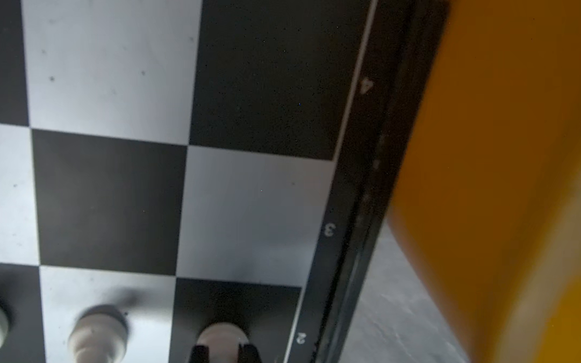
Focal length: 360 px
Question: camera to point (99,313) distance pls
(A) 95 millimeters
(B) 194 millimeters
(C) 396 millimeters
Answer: (A)

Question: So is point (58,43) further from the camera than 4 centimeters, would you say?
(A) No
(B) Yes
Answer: (B)

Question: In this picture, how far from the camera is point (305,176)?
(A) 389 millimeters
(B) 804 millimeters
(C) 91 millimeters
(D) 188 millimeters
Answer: (C)

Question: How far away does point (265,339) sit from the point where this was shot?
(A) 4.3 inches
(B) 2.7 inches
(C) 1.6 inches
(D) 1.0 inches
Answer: (A)

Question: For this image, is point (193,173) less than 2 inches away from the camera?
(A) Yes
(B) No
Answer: (B)

